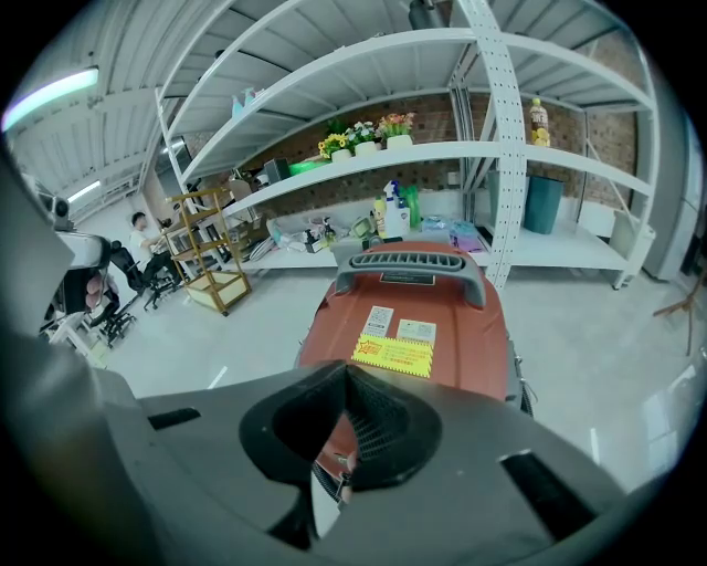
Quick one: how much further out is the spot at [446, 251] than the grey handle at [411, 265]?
6 centimetres
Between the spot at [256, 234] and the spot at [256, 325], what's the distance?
86 centimetres
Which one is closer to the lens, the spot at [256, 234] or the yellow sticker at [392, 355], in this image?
the yellow sticker at [392, 355]
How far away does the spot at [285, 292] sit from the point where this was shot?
106 centimetres
